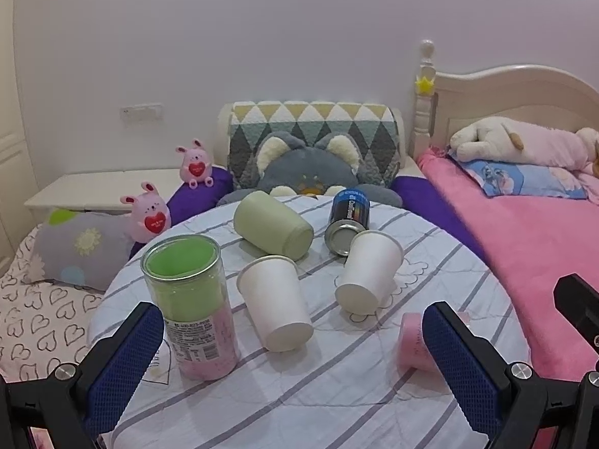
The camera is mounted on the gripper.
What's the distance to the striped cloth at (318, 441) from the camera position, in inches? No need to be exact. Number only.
8
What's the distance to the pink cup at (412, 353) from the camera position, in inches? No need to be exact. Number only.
10
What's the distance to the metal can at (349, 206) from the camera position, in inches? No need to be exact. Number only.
18
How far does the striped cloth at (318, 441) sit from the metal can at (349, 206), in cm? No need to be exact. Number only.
33
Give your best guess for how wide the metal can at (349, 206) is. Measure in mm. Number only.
58
